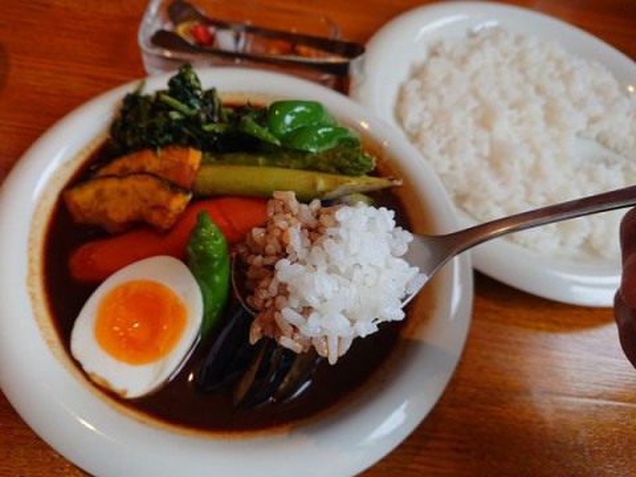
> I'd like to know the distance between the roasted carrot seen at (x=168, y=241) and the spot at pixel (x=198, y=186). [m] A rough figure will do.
Close to 0.03 metres.
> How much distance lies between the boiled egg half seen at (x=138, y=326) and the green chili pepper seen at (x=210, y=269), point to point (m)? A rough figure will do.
approx 0.03 metres
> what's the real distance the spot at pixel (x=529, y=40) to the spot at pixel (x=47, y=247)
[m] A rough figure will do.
About 0.27 metres apart.
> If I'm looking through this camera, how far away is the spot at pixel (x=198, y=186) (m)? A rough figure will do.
Roughly 0.35 metres.
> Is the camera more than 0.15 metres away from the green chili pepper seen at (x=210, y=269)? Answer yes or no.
yes
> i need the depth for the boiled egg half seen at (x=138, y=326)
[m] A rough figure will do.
About 0.31 metres.
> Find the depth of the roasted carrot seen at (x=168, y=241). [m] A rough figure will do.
I'd estimate 0.34 metres.
